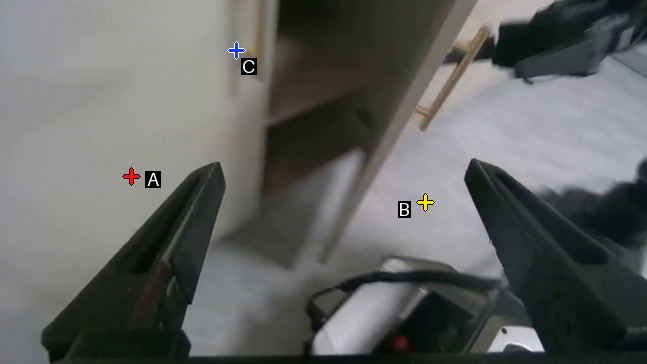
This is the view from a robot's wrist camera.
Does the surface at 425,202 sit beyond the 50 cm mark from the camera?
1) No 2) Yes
2
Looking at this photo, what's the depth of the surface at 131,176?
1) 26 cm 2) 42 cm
2
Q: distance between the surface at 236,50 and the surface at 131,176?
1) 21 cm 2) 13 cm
1
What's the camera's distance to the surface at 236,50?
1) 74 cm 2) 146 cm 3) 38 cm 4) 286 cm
3
